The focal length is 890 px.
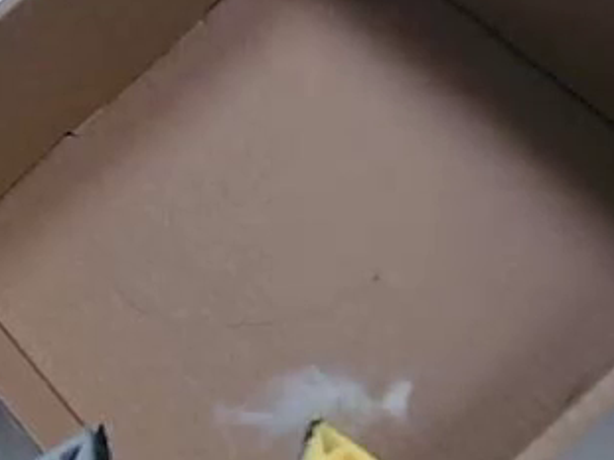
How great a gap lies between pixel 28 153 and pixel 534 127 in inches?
5.30

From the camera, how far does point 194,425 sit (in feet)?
0.710

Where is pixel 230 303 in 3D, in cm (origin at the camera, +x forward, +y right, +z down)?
(22.9, -2.0, 1.9)

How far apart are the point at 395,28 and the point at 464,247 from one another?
0.068 meters

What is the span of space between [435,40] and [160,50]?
0.076 m

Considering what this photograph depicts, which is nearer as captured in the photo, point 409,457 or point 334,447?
point 334,447

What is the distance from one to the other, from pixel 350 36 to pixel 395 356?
94 millimetres

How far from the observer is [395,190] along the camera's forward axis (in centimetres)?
24.0

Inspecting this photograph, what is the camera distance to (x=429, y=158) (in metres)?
0.243

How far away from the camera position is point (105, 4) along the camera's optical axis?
0.234 m

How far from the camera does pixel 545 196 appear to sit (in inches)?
9.29

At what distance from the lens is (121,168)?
24.8cm

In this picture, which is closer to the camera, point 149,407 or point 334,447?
point 334,447

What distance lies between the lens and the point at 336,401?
21.7cm

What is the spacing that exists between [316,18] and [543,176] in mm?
77

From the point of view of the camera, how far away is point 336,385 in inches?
8.61

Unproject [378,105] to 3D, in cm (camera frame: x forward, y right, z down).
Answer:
(25.0, 1.9, -3.3)

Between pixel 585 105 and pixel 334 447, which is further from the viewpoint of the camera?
pixel 585 105

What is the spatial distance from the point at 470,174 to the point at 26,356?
0.125m

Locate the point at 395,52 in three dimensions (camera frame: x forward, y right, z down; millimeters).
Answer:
(257, 24, -48)

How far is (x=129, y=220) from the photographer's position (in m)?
0.241
